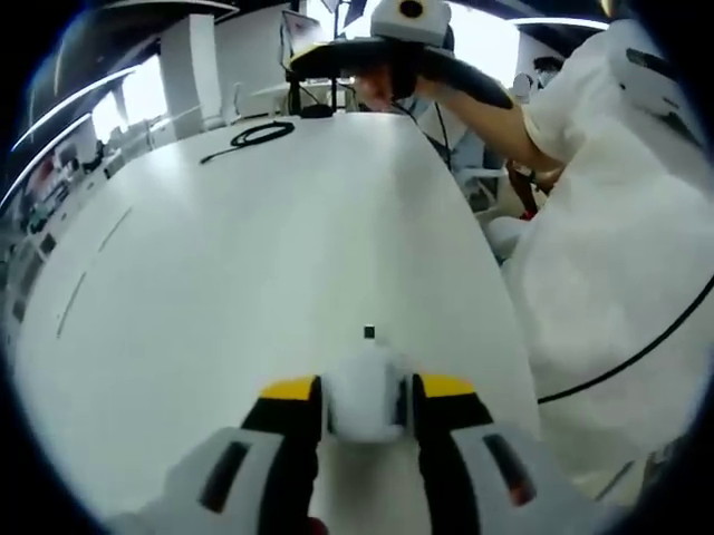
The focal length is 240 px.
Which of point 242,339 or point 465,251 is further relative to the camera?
point 465,251

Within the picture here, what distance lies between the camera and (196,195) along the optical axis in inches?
10.80

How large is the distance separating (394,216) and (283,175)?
172mm

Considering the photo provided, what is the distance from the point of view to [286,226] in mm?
222

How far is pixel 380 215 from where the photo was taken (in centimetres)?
23.4

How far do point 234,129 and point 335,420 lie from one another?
74.4cm

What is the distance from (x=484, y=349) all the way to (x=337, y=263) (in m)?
0.131

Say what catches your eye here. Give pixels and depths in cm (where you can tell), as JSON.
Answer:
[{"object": "coiled black cable", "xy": [254, 137]}, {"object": "white worktop", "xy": [222, 279], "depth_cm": 17.7}, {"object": "white charger adapter", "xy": [364, 392], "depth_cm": 9.2}]

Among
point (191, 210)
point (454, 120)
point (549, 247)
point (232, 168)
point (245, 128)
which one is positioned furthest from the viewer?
point (454, 120)

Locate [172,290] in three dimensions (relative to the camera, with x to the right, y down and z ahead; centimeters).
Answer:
(-17.8, 2.2, 16.6)

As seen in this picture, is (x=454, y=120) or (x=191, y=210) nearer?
(x=191, y=210)

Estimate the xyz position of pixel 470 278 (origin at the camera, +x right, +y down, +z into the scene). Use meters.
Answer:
(0.090, 0.009, 0.183)

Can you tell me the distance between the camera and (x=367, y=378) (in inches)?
3.77

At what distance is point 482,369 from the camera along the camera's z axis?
13.1 centimetres

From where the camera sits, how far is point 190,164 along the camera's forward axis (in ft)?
1.221

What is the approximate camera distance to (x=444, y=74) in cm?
14.8

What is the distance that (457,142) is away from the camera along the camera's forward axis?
2.300 ft
